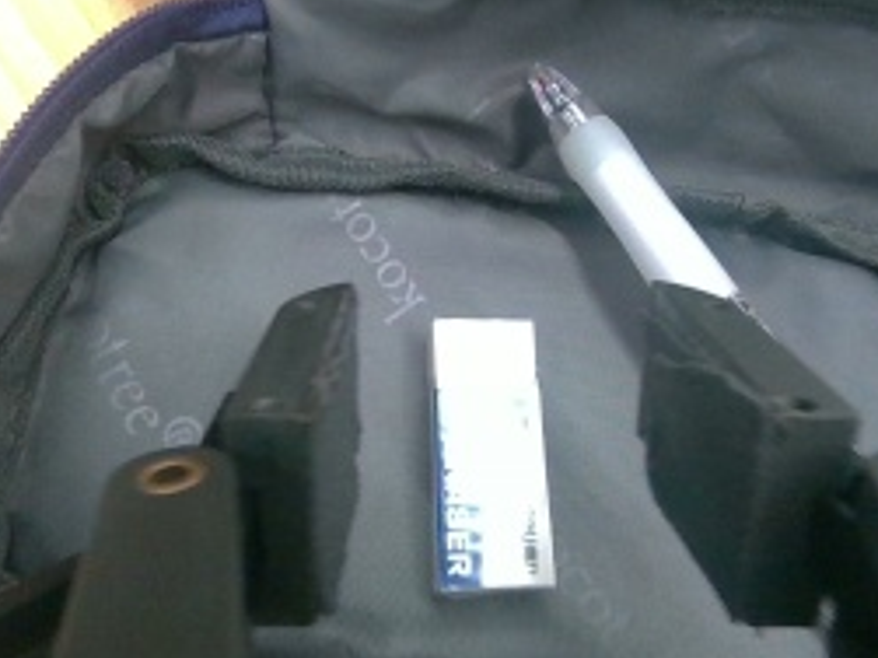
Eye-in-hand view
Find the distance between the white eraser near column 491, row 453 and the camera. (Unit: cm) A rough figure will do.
Depth: 12 centimetres.

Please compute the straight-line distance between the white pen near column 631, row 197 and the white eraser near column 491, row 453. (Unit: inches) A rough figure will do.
approx 2 inches

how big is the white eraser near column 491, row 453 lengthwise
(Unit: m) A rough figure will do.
Estimated 0.04 metres.

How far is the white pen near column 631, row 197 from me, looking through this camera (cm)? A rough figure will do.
Close to 13 centimetres.

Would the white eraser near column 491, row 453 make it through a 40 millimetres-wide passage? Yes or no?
Yes

